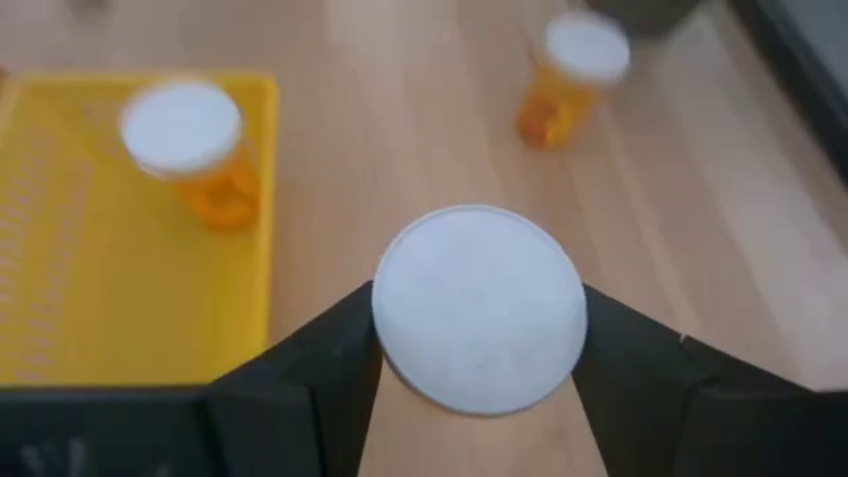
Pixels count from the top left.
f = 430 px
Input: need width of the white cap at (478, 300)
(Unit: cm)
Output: 4.5 cm.
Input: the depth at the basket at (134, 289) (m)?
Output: 0.206 m.
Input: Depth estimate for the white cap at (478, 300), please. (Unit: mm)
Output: 92 mm.
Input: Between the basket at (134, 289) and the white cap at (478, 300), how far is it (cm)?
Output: 19.0 cm.
